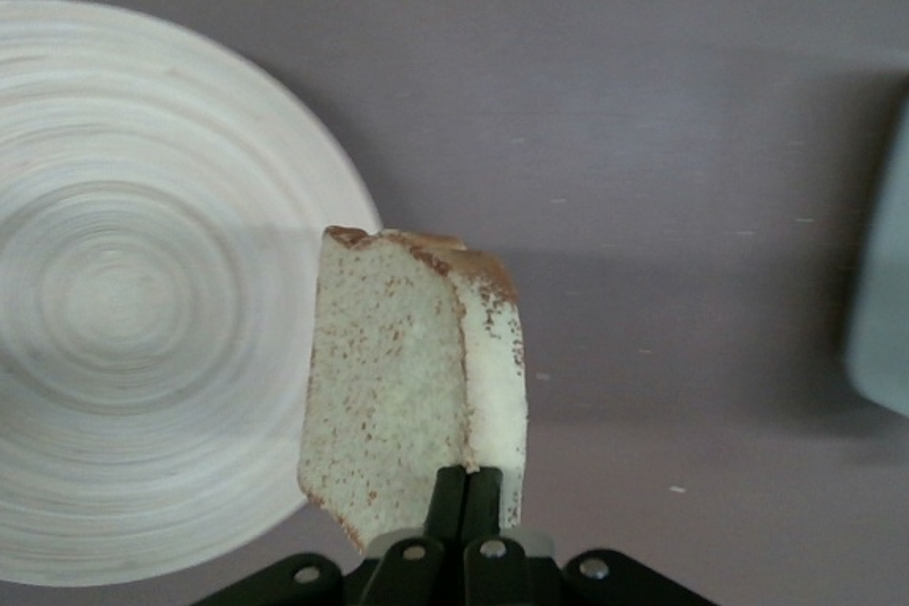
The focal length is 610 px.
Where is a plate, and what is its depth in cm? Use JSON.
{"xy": [127, 292], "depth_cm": 32.2}
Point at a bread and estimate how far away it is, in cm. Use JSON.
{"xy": [403, 371], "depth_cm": 17.0}
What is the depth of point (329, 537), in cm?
40.2
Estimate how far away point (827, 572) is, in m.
0.498
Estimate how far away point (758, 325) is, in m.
0.442
